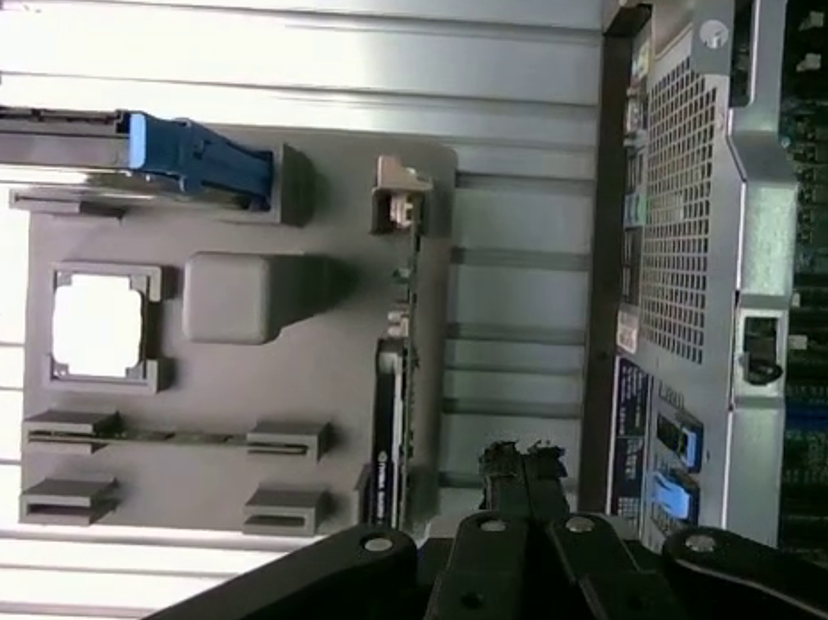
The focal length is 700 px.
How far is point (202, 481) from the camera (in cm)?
36.4
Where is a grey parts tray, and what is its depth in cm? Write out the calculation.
Location: (154, 428)
Endpoints: (27, 320), (443, 340)
Span in pixels = √((443 − 27)² + (340 − 320)²) = 416 px
Physical span ≈ 21.5 cm
Distance from the camera = focal length × physical span ÷ span in pixels = 700 × 21.5 ÷ 416 = 36.2 cm
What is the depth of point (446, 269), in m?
0.367
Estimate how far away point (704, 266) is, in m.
0.232
